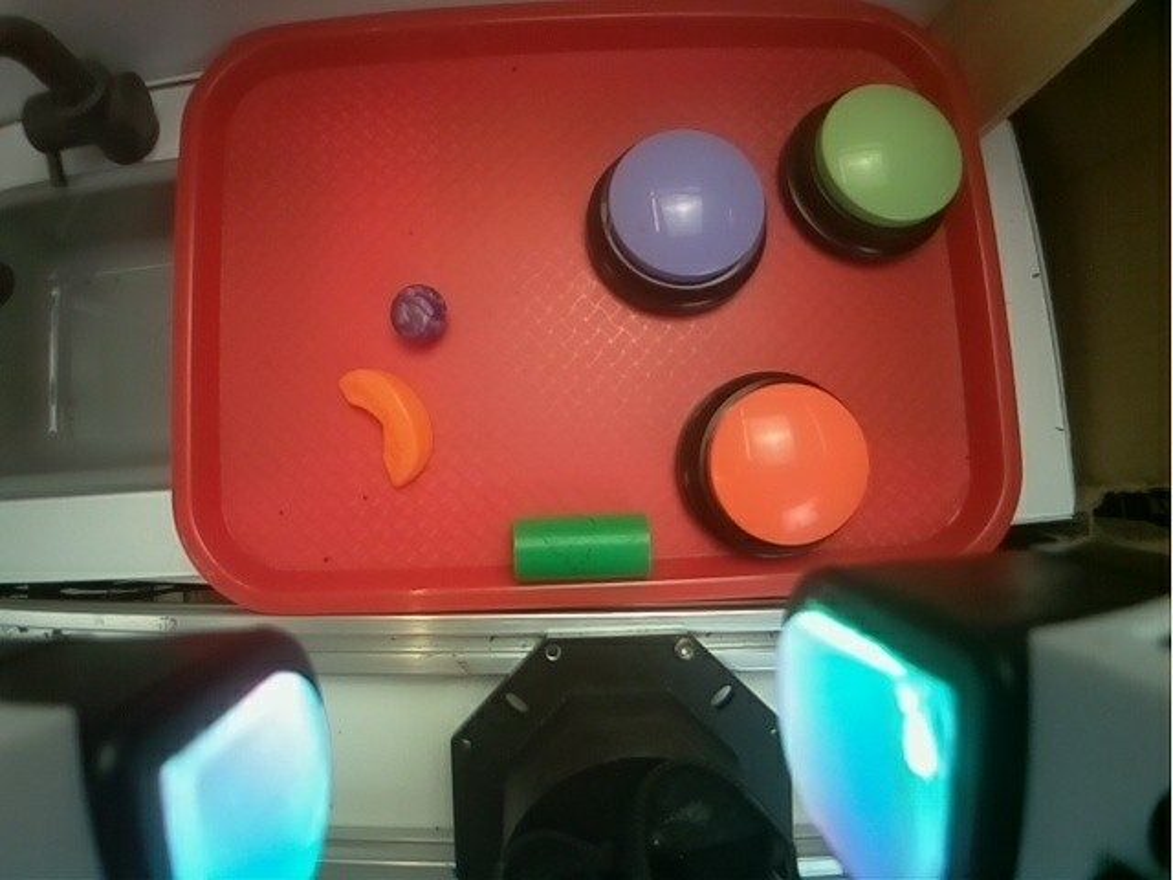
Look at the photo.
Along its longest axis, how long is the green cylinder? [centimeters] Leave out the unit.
5.9
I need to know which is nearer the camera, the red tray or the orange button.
orange button
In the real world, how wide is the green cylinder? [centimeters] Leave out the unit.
2.8
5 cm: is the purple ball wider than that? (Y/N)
N
